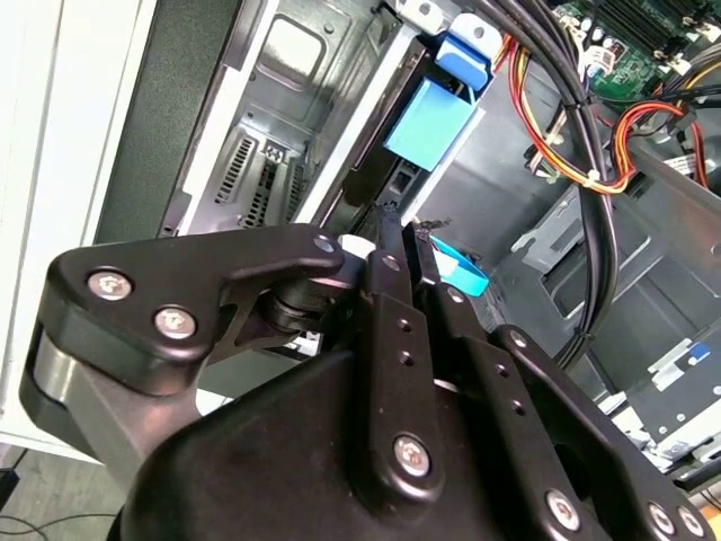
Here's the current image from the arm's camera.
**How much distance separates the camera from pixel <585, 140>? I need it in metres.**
Maybe 0.231 m.

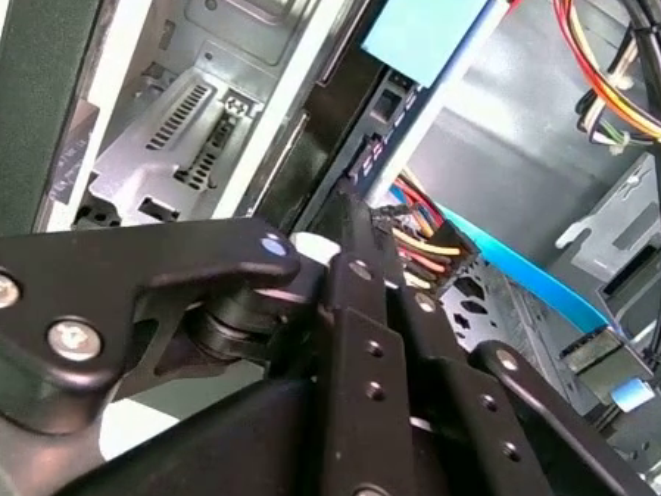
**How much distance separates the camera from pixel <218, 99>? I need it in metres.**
Maybe 0.285 m.

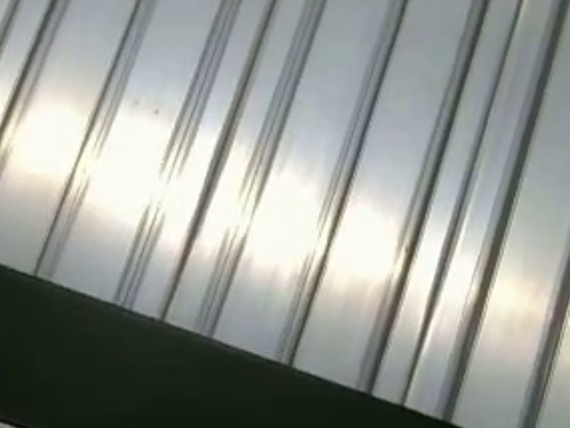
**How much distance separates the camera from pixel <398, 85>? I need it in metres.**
Maybe 0.413 m.

